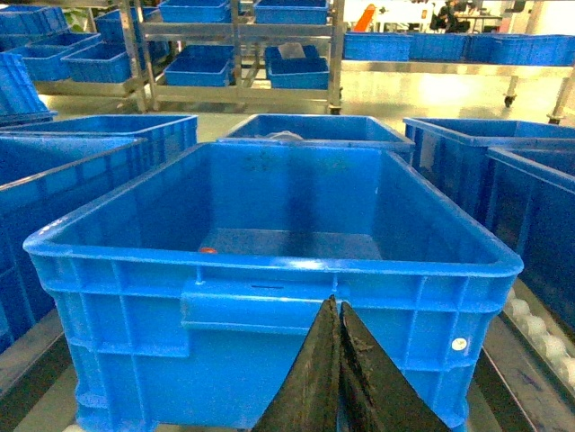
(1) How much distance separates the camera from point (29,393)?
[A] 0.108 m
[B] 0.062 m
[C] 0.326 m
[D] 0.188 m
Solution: C
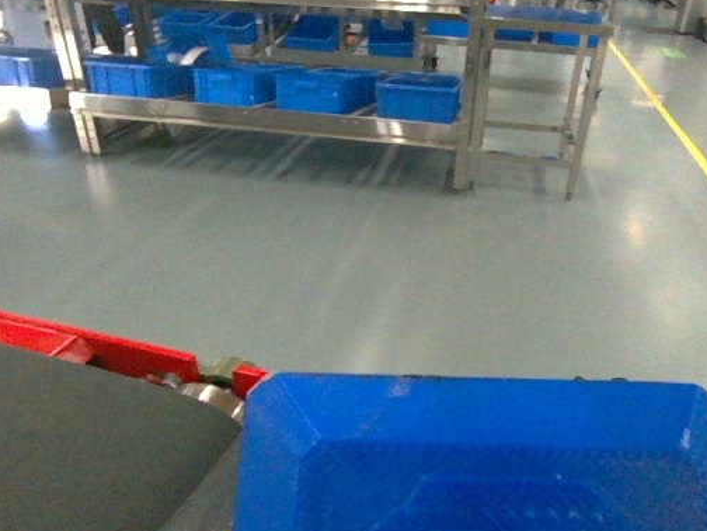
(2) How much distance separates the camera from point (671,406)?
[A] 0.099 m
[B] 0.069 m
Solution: B
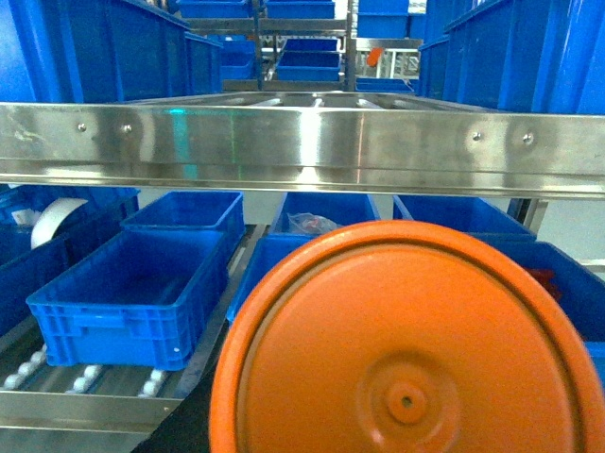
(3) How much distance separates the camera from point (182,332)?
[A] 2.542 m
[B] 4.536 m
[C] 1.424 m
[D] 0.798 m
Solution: D
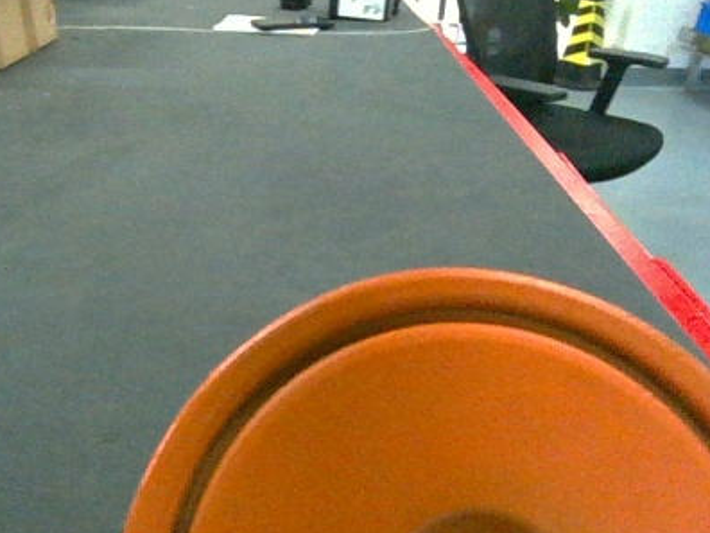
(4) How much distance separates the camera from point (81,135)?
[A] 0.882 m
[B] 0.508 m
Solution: A
